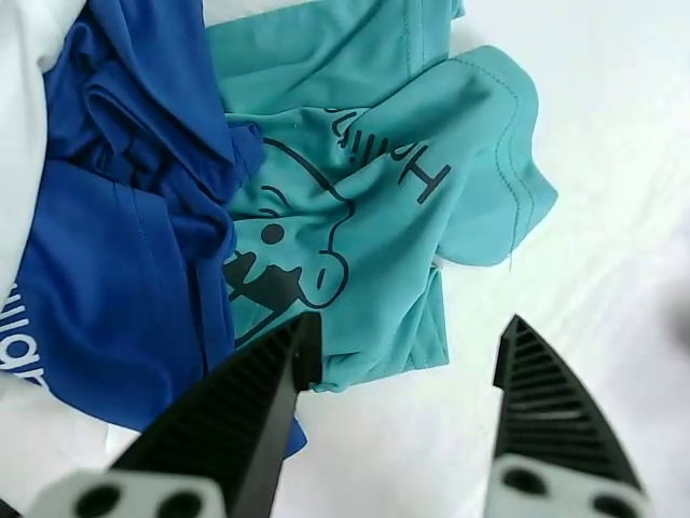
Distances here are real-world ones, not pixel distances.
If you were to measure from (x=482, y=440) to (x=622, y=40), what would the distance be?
193mm

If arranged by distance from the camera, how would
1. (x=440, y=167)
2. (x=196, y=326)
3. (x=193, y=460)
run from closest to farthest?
(x=193, y=460) → (x=440, y=167) → (x=196, y=326)

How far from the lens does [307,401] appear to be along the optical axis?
0.242 metres

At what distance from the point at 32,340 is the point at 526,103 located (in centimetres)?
21.9

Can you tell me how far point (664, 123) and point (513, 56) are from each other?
7.3 centimetres

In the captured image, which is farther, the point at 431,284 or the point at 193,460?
the point at 431,284

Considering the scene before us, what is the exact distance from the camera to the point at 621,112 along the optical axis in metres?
0.218

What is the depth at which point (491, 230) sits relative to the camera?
7.86 inches

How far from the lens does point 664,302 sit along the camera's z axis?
0.724ft

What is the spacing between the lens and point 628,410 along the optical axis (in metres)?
0.225

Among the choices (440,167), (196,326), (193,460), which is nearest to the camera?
(193,460)

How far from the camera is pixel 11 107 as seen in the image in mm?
171

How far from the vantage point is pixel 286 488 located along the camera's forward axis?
245 millimetres

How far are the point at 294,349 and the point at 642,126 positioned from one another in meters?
0.193

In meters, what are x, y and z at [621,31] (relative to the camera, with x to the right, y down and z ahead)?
(0.123, -0.101, 0.217)

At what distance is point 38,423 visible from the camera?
0.258 metres

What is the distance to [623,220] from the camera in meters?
0.221

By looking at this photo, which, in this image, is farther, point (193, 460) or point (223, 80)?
point (223, 80)

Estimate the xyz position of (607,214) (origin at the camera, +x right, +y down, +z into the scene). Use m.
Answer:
(0.119, -0.021, 0.221)

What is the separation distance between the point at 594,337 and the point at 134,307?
0.676 ft

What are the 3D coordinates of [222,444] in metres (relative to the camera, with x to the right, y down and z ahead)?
(-0.022, 0.033, 0.087)

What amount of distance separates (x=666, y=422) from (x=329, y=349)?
6.25 inches
